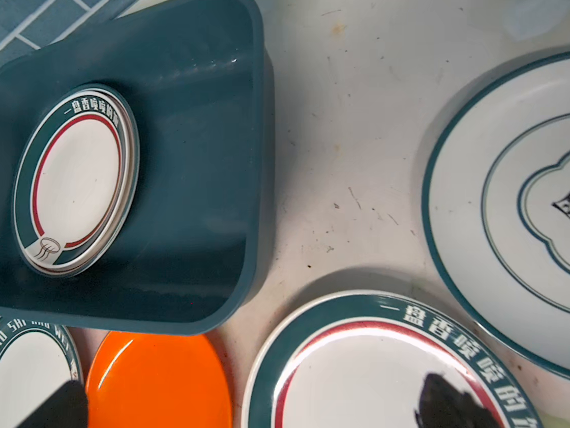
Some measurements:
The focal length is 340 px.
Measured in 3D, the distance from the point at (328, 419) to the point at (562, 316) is 0.160 m.
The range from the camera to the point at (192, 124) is 0.331 m.
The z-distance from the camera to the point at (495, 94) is 0.242 m.
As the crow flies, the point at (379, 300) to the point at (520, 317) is 0.080 m.
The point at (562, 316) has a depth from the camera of 0.228 m.
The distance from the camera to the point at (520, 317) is 0.229 m.
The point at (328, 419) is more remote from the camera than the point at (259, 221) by 0.037 m.
